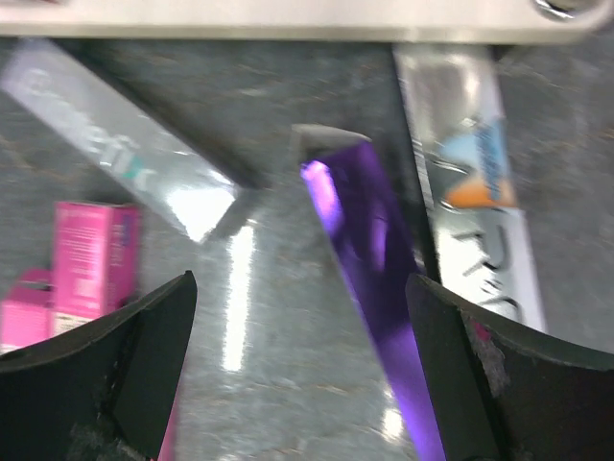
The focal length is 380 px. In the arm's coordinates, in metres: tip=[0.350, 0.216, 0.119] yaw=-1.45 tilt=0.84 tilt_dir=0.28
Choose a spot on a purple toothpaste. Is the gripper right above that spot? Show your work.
Purple toothpaste: at (369, 260)
Where the gripper would land: (329, 256)
Gap right in the picture ≈ 0.028 m
Gap up in the picture ≈ 0.003 m
Picture right, in the arm's axes = (cos(yaw), sin(yaw)) = (cos(-1.45), sin(-1.45)) = (0.121, -0.993)
Picture up, in the arm's axes = (-sin(yaw), cos(yaw)) = (0.993, 0.121)
Move = gap right × picture right + gap up × picture up = 0.028 × (0.121, -0.993) + 0.003 × (0.993, 0.121) = (0.006, -0.027) m
New position = tip + move = (0.350, 0.216) + (0.006, -0.027) = (0.356, 0.189) m
Length of the move = √(0.006² + (-0.027)²) = 0.028 m
Lined up (within 0.02 m)? 0.028 ≥ 0.02, so no
